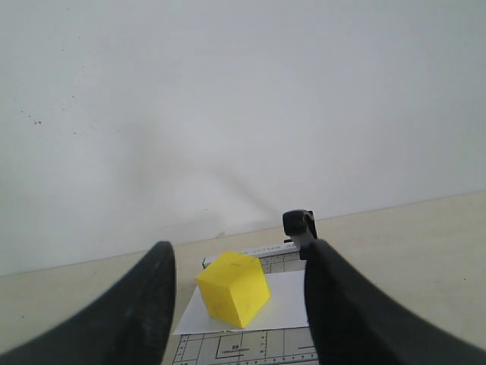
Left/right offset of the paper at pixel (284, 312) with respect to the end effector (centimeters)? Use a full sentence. Compared with the fingertips, the paper at pixel (284, 312) sits off to the side by 6 cm right.
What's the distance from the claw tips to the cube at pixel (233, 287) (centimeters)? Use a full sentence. From the end effector fingertips to the cube at pixel (233, 287) it is 34 cm.
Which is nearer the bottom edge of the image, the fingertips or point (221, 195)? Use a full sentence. The fingertips are closer to the bottom edge than point (221, 195).
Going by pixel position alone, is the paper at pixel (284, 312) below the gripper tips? Yes.
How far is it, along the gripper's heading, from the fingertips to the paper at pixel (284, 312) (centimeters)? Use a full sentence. For the fingertips to be even with the paper at pixel (284, 312), the arm must advance 27 cm.
